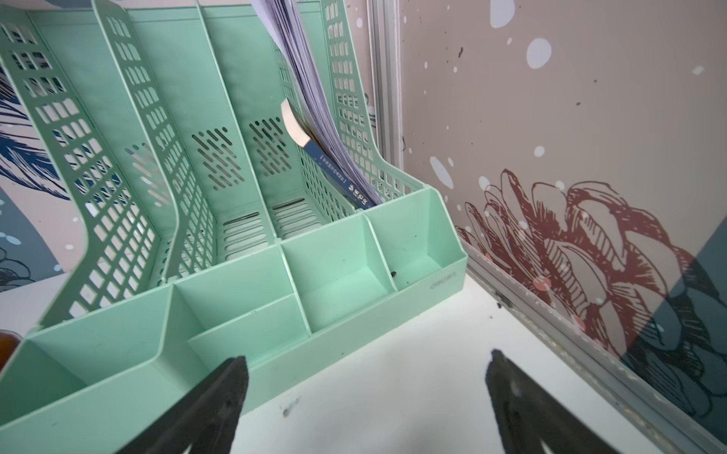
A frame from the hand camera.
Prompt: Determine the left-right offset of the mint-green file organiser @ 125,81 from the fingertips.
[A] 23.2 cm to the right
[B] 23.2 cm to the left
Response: [B] 23.2 cm to the left

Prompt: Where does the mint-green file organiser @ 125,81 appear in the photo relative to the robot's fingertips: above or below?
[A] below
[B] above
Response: [B] above

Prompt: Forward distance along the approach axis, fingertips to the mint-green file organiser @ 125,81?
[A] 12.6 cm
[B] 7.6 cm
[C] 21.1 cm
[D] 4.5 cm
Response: [C] 21.1 cm

